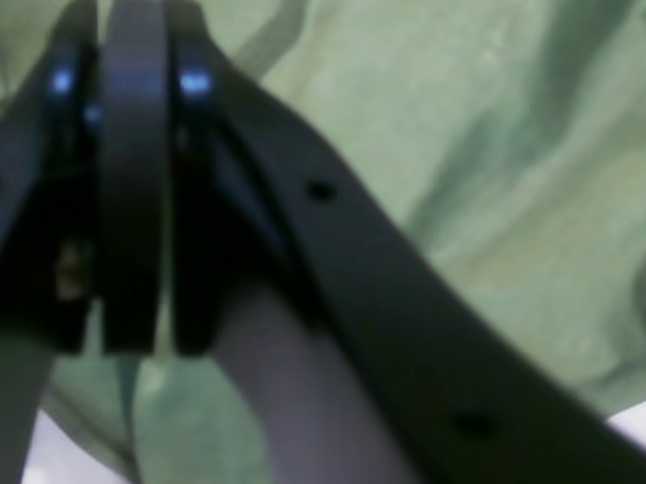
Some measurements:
Relative to the camera, the surface at (565, 286) sits at a depth of 229 millimeters.
For the surface at (535, 125) versus the surface at (257, 194), closer to the camera is the surface at (257, 194).
Going straight from the surface at (311, 397) to the surface at (565, 286) covers 165 millimeters.
The estimated distance from the surface at (242, 201) to the surface at (450, 162) is 130 millimeters.
Between the surface at (450, 162) and the surface at (311, 397), the object deeper in the scene is the surface at (450, 162).
